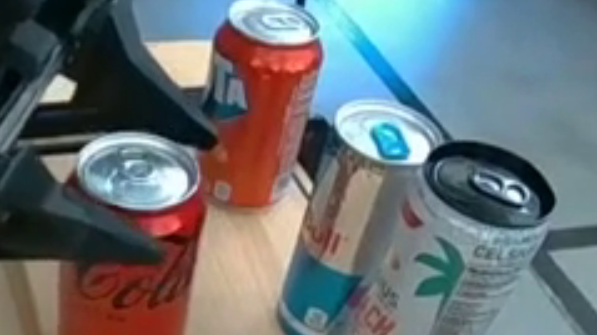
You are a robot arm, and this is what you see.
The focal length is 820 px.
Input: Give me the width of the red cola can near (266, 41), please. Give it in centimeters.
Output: About 6.2 cm.
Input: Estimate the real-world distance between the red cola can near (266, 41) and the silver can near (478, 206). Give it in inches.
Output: About 7.4 in.
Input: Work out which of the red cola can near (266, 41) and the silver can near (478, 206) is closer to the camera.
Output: The silver can.
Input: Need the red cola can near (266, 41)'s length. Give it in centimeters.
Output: About 12.5 cm.
